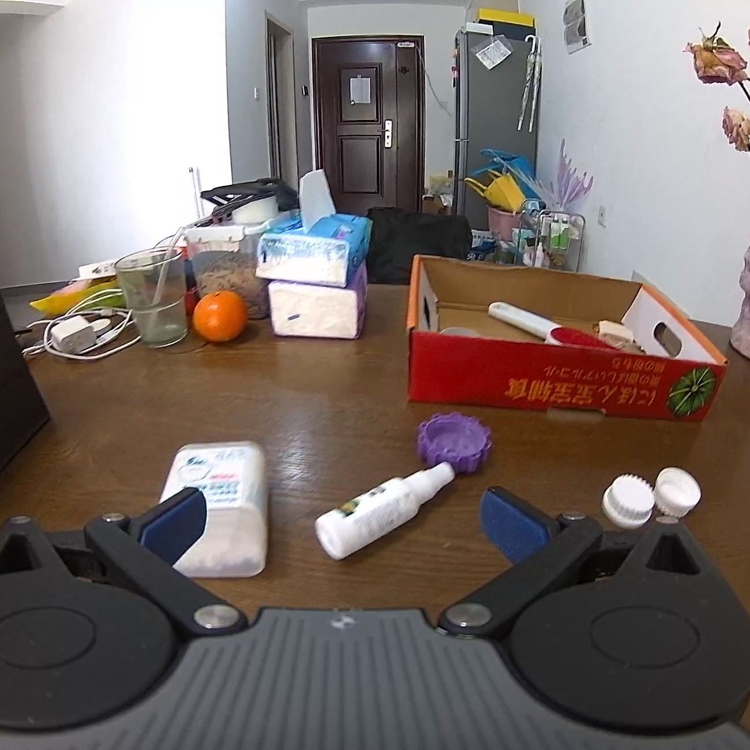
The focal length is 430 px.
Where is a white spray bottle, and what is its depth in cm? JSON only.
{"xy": [382, 508], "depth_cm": 24.1}
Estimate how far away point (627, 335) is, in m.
0.400
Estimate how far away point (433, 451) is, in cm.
29.2
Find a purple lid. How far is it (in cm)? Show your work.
Pixel: (454, 442)
Opposite edges: (417, 433), (488, 450)
Size in the image = sqrt((488 - 417)^2 + (450 - 433)^2) = 73 px
True size ≈ 5.2 cm
Depth = focal length * true size / size in the image = 430 * 5.2 / 73 = 30.6 cm
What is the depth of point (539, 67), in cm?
201.2
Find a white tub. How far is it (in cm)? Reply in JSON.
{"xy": [223, 502], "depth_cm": 22.5}
